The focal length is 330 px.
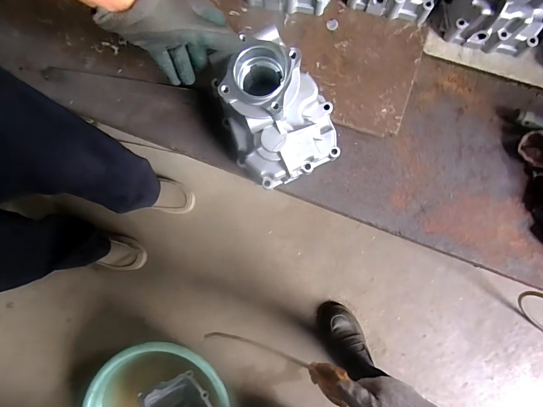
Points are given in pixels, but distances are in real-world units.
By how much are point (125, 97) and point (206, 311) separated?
26.61 inches

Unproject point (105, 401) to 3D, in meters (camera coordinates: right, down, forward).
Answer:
(-0.466, 0.557, 0.909)

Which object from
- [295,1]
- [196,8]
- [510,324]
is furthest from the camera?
[510,324]

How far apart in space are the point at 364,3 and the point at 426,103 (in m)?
0.220

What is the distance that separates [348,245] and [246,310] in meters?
0.378

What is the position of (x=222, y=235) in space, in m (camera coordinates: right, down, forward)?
(-0.159, 0.102, 1.050)

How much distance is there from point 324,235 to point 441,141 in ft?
1.526

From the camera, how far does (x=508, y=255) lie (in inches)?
23.30

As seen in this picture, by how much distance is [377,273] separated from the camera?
100.2cm

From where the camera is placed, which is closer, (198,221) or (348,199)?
(348,199)

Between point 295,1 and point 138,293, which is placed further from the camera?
point 138,293

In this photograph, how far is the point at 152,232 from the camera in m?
1.044

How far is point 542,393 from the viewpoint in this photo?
0.949m

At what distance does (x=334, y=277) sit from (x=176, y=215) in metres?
0.537

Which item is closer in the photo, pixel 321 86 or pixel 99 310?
pixel 321 86

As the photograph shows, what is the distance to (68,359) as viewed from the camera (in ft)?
3.250

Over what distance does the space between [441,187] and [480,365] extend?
70.0 cm

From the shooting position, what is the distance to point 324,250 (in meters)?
1.004

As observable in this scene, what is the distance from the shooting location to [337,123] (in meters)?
0.618

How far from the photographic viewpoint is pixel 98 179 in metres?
0.664

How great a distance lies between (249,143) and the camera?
54.3 cm

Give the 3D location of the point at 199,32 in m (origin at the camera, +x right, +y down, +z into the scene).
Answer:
(-0.081, -0.193, 0.370)

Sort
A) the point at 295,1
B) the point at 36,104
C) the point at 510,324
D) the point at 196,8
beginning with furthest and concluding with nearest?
the point at 510,324 > the point at 295,1 > the point at 36,104 > the point at 196,8
